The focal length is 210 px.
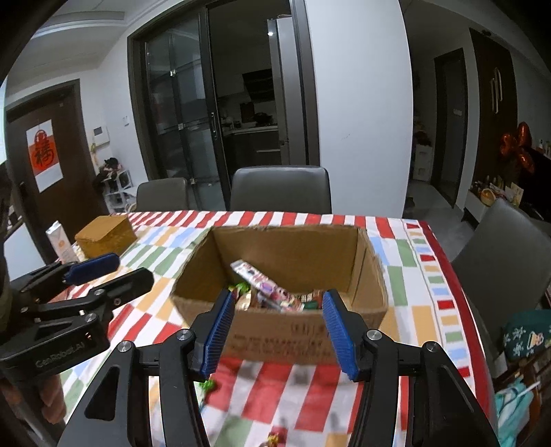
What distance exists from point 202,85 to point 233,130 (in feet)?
7.041

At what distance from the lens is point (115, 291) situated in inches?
3.99

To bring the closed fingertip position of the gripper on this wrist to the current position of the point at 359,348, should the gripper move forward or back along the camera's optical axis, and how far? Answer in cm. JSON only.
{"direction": "back", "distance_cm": 5.3}

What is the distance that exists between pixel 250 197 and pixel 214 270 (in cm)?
50.1

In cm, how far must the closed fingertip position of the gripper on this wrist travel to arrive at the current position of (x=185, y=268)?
16.7

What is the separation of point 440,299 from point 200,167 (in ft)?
5.983

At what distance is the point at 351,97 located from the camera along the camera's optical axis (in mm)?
989

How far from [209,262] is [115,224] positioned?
493 mm

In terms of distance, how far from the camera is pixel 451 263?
2.119 feet

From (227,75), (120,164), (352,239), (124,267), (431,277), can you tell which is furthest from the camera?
(227,75)

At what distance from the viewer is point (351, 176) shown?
1.278m

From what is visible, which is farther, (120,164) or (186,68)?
(120,164)

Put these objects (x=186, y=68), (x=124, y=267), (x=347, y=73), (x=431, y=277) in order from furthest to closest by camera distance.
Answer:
(x=186, y=68) → (x=347, y=73) → (x=124, y=267) → (x=431, y=277)

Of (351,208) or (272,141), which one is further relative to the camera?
(272,141)

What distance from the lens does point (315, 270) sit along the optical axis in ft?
1.127

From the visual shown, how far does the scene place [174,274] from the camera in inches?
18.38

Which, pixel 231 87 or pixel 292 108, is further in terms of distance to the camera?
pixel 231 87

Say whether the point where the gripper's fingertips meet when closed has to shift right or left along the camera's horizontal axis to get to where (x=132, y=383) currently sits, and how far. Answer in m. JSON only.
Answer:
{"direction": "left", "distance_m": 0.055}

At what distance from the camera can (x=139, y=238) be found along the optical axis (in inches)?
24.88

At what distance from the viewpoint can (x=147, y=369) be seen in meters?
0.065

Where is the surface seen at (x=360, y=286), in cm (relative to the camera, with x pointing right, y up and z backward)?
(12.3, -7.4, -29.7)

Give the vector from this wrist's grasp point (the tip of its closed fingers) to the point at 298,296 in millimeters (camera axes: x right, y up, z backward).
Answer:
(35, -70, -241)

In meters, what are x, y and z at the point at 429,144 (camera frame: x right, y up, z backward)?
(2.410, 1.477, -2.533)

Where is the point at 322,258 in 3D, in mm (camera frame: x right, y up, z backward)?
(68, -33, -327)

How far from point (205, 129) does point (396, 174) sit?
144.3 cm

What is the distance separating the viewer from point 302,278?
1.171 ft
